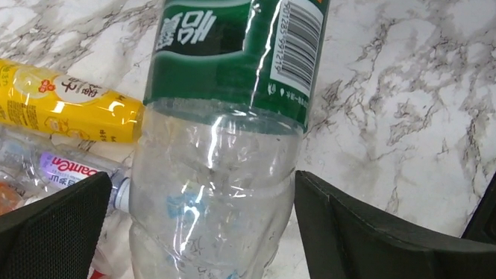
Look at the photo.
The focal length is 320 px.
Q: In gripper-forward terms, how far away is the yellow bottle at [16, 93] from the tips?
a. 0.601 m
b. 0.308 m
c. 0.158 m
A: c.
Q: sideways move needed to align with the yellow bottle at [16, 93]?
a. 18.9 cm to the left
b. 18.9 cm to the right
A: a.
